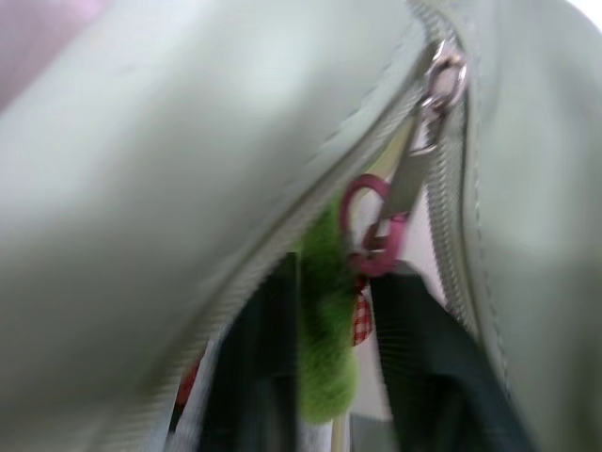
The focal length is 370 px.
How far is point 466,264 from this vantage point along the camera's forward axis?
0.078m

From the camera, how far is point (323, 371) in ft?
0.319

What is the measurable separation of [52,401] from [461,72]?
120mm

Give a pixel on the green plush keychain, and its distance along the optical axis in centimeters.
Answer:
(324, 320), 9.0 centimeters

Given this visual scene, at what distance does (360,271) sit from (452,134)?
0.036 metres

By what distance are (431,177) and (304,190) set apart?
1.07 inches

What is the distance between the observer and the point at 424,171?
0.076m

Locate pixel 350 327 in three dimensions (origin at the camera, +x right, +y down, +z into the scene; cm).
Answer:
(1.4, 2.5, 9.3)

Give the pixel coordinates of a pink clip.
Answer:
(372, 232)

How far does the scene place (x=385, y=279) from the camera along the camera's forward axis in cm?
7.7

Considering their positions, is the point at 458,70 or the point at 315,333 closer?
the point at 458,70

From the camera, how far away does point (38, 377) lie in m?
0.093

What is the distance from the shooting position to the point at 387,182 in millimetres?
72

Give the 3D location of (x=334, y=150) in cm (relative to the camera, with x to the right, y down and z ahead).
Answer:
(0.8, -1.6, 7.7)

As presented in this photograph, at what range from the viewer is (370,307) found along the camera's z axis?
85mm

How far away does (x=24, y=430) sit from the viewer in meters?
0.087

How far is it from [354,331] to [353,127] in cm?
5.1
